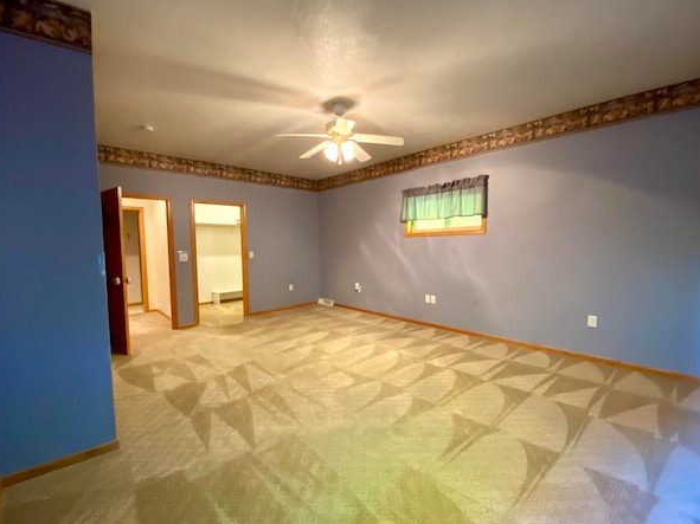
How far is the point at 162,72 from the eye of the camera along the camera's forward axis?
7.84ft

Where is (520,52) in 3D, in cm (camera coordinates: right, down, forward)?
(118, -145, 221)

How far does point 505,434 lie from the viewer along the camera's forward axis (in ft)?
6.97

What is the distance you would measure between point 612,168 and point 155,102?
14.3 feet

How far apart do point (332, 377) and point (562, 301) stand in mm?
2631

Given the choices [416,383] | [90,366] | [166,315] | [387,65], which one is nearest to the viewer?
[90,366]

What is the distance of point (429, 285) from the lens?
467cm

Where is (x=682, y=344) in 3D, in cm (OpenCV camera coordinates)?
(299, 75, 287)

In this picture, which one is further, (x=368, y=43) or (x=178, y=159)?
(x=178, y=159)

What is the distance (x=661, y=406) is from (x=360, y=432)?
91.8 inches

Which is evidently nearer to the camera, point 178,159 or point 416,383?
point 416,383

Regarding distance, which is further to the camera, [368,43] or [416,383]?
[416,383]

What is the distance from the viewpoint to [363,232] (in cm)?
558

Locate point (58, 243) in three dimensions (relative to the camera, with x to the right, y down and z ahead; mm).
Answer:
(-1654, -106, 1787)

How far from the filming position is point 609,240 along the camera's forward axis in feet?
10.5

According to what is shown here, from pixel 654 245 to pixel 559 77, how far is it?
5.86 ft

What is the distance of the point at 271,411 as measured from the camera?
243 cm

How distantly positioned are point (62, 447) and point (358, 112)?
341cm

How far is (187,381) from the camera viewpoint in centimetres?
294

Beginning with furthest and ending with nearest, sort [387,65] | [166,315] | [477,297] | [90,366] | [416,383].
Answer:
[166,315] → [477,297] → [416,383] → [387,65] → [90,366]

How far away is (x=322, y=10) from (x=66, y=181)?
174cm

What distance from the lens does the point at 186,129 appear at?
3.53 m

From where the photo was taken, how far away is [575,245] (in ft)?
11.1
